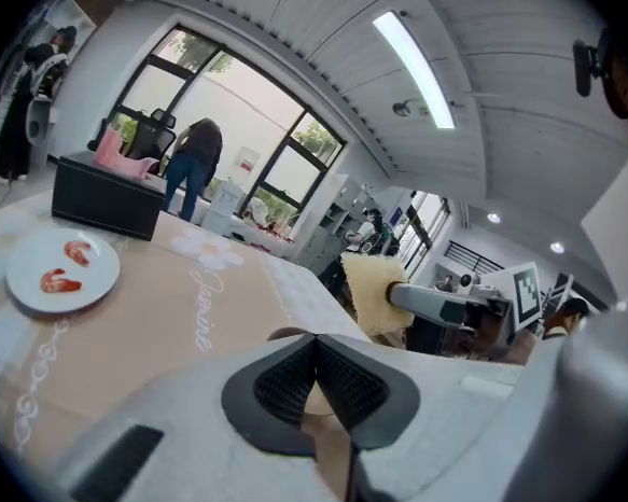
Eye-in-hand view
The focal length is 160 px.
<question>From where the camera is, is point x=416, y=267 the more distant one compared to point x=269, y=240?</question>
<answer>Yes</answer>
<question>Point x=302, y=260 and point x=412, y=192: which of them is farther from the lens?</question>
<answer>Point x=412, y=192</answer>
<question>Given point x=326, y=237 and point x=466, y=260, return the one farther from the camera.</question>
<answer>Point x=466, y=260</answer>
